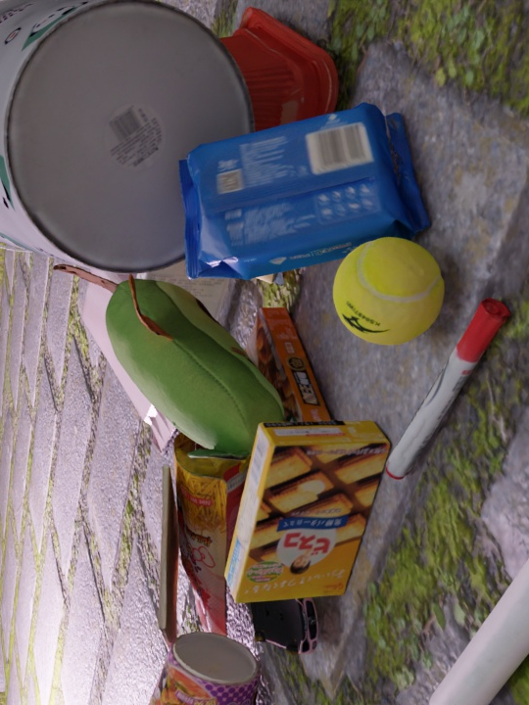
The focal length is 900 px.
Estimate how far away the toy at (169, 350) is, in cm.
73.5
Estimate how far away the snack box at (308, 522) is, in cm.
63.1
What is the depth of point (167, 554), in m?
0.871
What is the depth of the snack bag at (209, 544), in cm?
88.9
